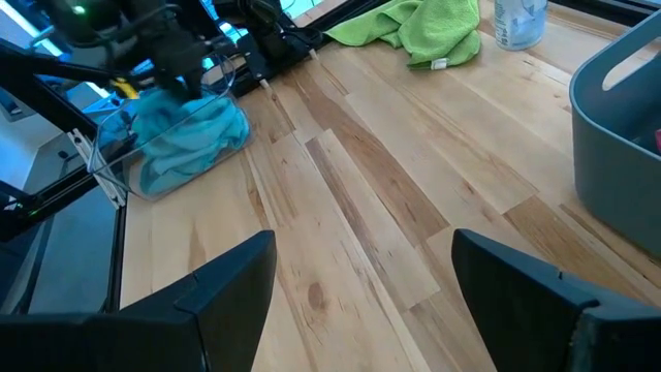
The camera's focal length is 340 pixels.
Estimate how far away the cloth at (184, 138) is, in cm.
47.5
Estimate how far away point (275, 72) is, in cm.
62.9
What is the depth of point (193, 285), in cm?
6.8
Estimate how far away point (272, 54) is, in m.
0.62
